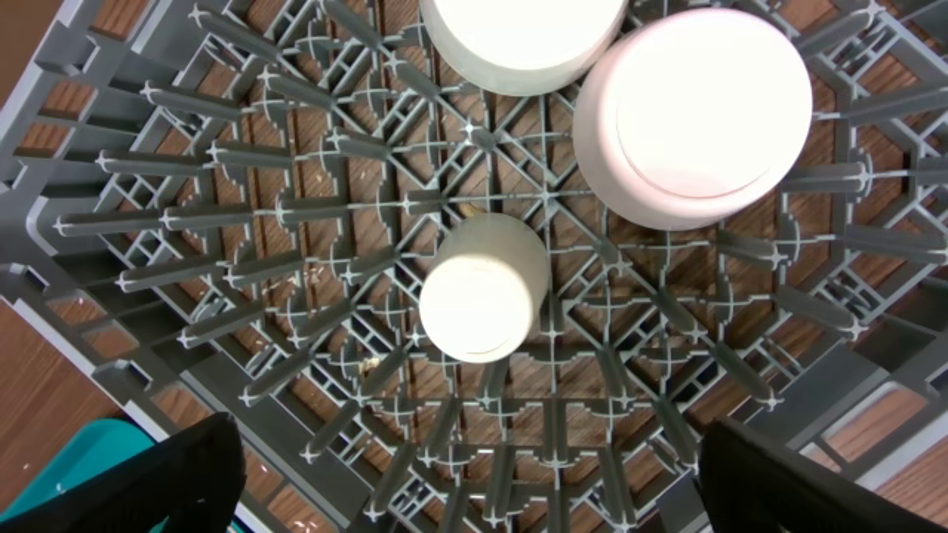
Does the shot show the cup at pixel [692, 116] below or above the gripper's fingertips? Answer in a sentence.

The cup at pixel [692, 116] appears above the gripper's fingertips in the shot.

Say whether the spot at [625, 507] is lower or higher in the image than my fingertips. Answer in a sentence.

In the image, the spot at [625, 507] appears lower than the fingertips.

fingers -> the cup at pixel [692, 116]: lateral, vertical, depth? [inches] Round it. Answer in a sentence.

Your fingertips get to the cup at pixel [692, 116] if you move the hand 4 inches to the right, 2 inches up and 6 inches forward.

